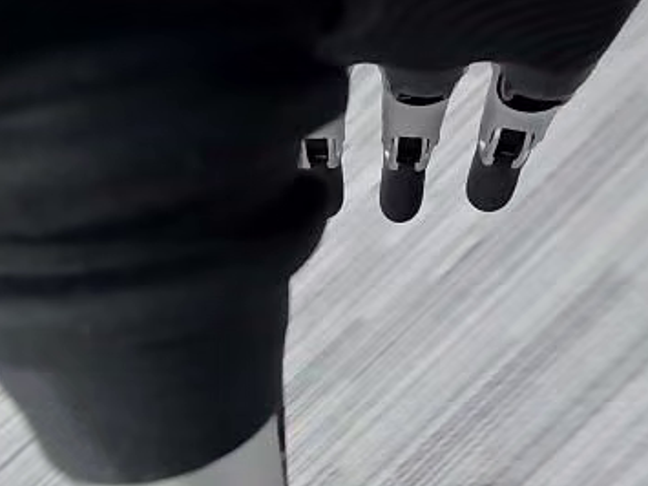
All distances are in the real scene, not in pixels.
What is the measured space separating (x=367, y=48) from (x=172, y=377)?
54mm

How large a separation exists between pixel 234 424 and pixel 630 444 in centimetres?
59.3

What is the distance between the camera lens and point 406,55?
8.8cm

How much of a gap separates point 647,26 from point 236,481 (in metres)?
0.841

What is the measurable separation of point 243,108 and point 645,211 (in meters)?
0.684

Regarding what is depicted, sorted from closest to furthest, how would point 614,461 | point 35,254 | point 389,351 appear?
point 35,254 → point 614,461 → point 389,351

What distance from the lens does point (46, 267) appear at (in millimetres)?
62

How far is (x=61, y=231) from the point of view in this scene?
6.0 cm

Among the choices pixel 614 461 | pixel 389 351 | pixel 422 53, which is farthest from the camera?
pixel 389 351

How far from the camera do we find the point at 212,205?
65 mm

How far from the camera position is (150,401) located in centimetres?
6.8

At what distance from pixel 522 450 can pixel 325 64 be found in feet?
1.951

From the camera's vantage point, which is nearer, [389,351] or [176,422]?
[176,422]

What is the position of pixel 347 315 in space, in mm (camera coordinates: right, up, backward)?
(30, -93, -701)

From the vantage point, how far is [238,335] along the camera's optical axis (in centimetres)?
7.1

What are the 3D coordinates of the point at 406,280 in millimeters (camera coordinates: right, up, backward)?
(103, -48, -693)

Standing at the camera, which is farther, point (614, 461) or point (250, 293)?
point (614, 461)

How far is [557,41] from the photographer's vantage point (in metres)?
0.088

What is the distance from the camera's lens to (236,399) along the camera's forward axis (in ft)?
0.244

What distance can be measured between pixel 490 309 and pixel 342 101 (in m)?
0.609

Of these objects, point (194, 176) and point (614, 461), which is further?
point (614, 461)

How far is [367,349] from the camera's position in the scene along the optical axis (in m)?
0.673

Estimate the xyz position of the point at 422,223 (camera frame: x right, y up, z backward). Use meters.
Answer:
(0.127, 0.024, -0.717)
